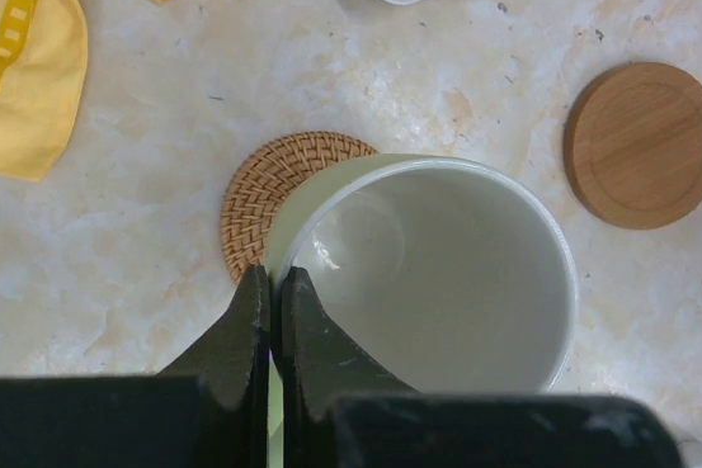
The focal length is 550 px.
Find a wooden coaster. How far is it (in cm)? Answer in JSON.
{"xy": [645, 128], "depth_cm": 29.3}
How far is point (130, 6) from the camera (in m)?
0.266
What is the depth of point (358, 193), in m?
0.228
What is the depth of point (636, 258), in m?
0.305
